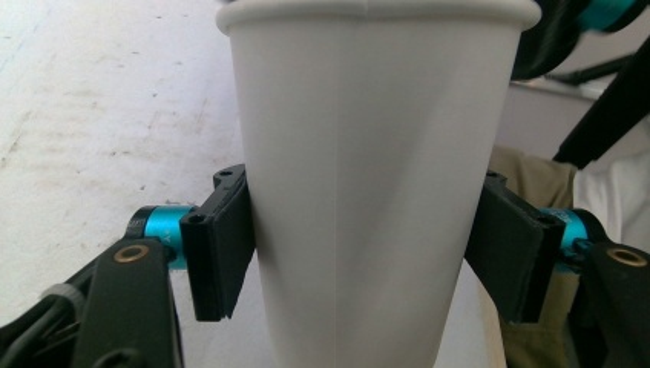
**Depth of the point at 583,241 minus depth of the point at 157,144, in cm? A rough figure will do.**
-13

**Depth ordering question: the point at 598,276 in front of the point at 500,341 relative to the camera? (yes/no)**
yes

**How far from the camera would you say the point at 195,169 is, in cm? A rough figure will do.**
19

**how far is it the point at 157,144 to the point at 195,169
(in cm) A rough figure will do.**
3

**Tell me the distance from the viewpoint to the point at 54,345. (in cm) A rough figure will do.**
6

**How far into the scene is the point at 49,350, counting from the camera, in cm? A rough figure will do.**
6

